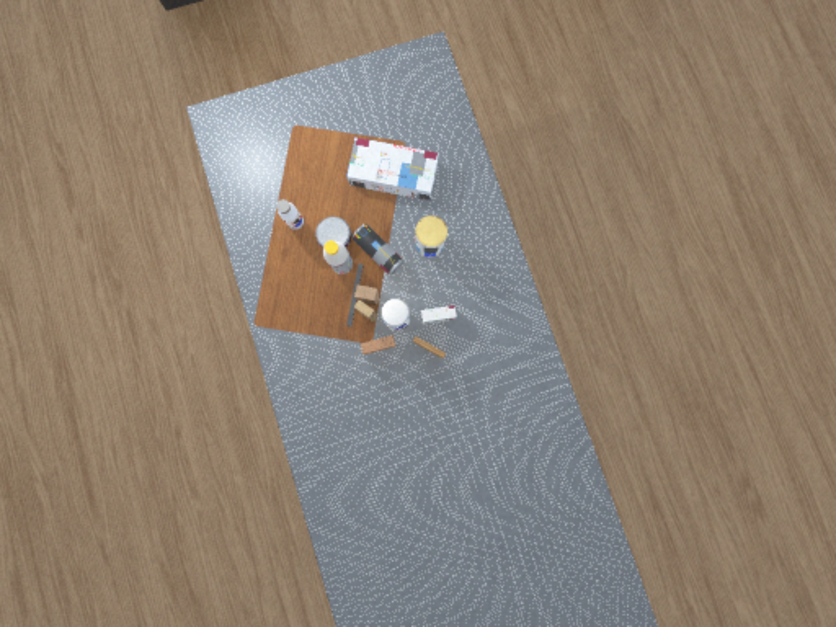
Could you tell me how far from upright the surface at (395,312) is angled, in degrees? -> 90
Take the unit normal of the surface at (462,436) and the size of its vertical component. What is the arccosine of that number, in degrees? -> 0
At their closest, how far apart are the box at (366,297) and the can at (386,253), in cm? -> 5
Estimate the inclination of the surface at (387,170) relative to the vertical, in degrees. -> 90
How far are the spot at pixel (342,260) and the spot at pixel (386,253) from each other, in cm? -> 12
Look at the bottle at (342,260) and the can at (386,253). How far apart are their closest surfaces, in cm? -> 3
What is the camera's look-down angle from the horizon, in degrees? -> 83
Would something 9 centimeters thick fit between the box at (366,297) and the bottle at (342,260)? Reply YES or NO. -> NO
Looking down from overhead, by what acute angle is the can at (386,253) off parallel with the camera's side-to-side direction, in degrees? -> 44
